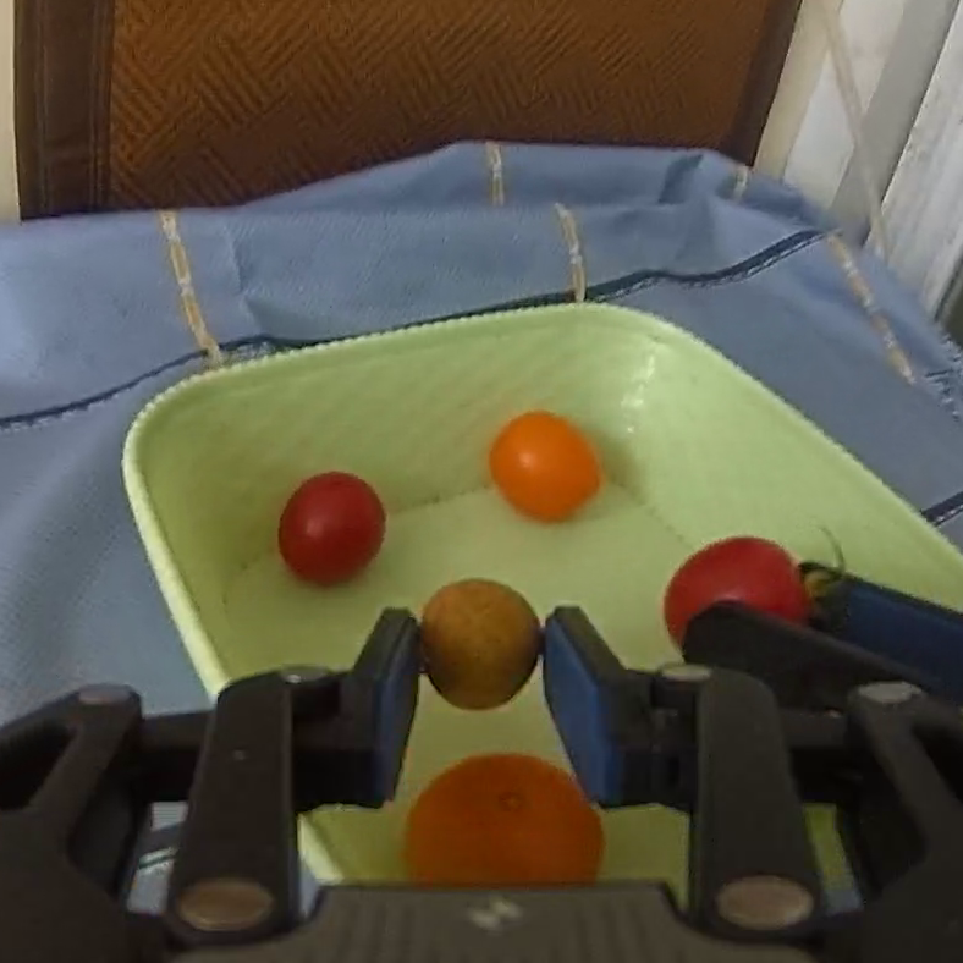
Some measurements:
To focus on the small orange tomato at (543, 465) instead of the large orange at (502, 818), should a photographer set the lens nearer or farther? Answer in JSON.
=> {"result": "farther"}
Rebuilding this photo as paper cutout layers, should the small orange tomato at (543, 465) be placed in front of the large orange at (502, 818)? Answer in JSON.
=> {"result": "no"}
